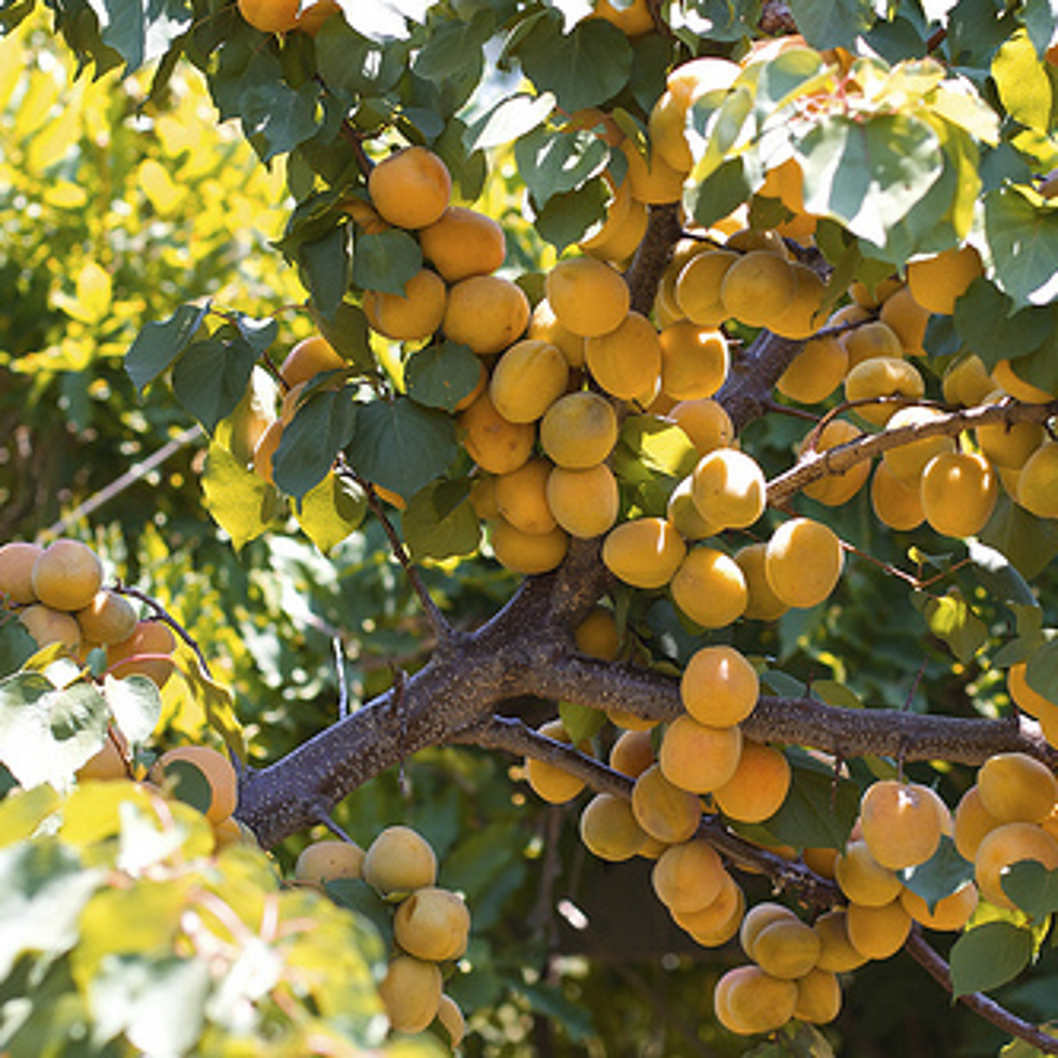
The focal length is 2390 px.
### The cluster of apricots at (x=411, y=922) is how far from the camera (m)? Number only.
1.19

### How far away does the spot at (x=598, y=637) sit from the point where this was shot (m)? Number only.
1.38

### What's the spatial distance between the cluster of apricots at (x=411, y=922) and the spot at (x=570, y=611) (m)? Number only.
0.24

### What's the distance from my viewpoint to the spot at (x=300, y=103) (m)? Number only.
1.27

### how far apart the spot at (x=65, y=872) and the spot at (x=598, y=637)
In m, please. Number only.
0.53

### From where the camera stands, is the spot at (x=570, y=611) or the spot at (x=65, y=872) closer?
spot at (x=65, y=872)

